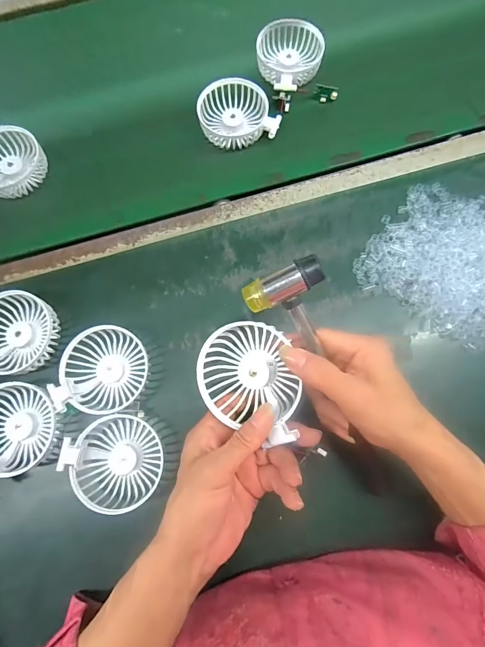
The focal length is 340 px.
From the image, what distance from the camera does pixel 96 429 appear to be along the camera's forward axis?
14.06 inches

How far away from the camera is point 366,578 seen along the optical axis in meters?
0.274

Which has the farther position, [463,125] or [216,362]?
[463,125]

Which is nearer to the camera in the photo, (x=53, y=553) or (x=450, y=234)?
(x=53, y=553)

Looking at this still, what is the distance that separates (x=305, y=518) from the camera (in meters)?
0.349

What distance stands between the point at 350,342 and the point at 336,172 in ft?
0.898

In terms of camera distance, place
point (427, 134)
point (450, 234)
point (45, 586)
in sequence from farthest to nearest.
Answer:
point (427, 134) → point (450, 234) → point (45, 586)

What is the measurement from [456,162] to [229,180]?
0.288 m

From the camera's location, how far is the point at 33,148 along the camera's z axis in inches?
17.01

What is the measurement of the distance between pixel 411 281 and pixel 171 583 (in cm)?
36.3

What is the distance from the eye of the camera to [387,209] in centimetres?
41.5

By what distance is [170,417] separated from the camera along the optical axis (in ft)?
1.234

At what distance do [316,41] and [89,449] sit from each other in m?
0.578

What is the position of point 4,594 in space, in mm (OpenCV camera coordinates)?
(-231, 263, 331)

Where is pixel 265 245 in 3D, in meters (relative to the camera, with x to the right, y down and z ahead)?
(0.027, -0.094, 0.409)

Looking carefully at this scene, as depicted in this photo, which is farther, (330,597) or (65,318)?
(65,318)

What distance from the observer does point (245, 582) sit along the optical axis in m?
0.298

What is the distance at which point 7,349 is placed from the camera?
1.227ft

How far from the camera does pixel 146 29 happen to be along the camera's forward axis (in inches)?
19.31

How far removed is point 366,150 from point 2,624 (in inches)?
26.01

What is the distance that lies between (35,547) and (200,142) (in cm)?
49.8

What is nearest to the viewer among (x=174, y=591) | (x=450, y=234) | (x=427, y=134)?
(x=174, y=591)

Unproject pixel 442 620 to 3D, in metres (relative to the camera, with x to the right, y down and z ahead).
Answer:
(0.135, 0.201, 0.230)
